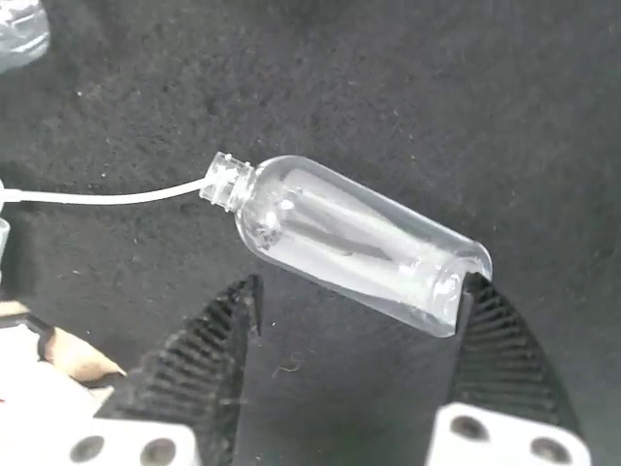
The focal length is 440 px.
Input: What's the range from the camera to the spot at [511, 37] (cm)?
Output: Approximately 16.2 centimetres
Input: What depth would a depth sensor at the camera report for the spot at [176, 57] (cm)?
Output: Approximately 16.7 centimetres
Input: How far is the spot at [114, 407] from where the picture was taken (cm)?
Output: Approximately 8.2 centimetres
Input: Which object, the spot at [388, 29] or the spot at [535, 390], has more distance to the camera?
Output: The spot at [388, 29]
Input: What's the distance to the spot at [534, 128] from the camera position (cm)?
Output: Approximately 17.7 centimetres
Input: How much distance separates the camera from the spot at [432, 107] (cm)?
Output: Approximately 17.4 centimetres
